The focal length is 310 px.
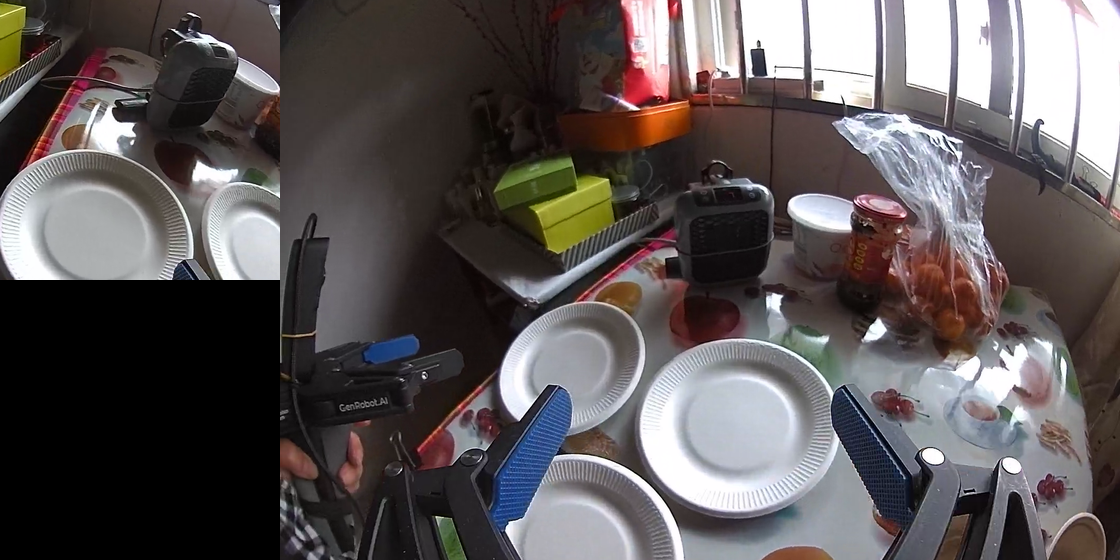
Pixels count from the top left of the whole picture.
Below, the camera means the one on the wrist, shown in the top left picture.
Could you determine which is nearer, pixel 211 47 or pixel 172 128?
pixel 211 47

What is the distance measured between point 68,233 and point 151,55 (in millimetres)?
551

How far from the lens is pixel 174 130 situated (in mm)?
431

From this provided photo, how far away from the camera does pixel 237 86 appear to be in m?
0.465

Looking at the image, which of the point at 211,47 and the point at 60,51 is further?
the point at 60,51

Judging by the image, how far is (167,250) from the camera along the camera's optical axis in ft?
0.856

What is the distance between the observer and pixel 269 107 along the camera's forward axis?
47.7cm

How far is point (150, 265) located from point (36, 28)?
40.6 cm

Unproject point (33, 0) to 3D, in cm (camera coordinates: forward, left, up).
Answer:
(49.4, 17.7, 26.1)

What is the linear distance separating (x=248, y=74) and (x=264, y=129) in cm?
9.2

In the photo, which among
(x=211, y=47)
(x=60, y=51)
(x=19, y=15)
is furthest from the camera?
(x=60, y=51)

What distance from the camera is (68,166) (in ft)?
0.949

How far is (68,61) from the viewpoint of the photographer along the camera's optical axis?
0.650 m

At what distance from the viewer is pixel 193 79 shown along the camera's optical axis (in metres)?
0.353

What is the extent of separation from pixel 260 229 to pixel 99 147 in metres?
0.211

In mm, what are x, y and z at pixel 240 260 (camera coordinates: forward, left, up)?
(283, -108, -116)

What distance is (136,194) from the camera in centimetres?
29.7

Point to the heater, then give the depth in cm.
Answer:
(193, 86), 36.2 cm
